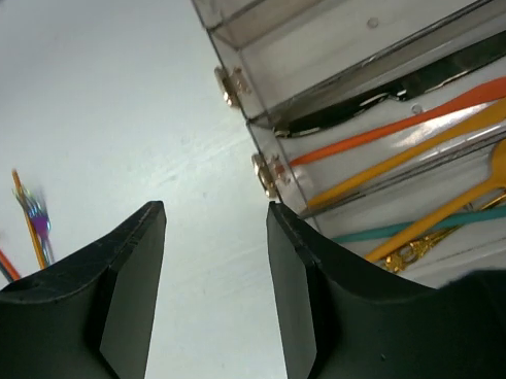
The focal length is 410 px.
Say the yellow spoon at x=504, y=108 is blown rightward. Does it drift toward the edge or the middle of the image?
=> the edge
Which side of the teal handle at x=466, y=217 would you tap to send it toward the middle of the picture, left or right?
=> right
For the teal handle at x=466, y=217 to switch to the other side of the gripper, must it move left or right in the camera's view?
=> left
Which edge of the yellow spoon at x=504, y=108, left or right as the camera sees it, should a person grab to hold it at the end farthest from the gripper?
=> right
